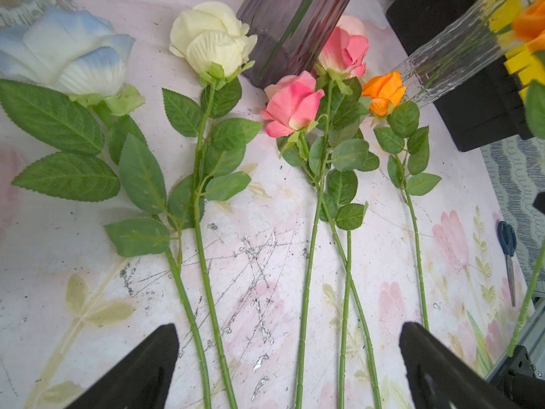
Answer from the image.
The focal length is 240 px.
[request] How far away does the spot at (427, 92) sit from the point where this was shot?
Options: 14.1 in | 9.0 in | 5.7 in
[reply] 14.1 in
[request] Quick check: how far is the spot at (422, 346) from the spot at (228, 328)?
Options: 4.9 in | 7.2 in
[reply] 7.2 in
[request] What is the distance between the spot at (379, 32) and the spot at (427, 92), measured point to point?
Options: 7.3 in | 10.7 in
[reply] 7.3 in
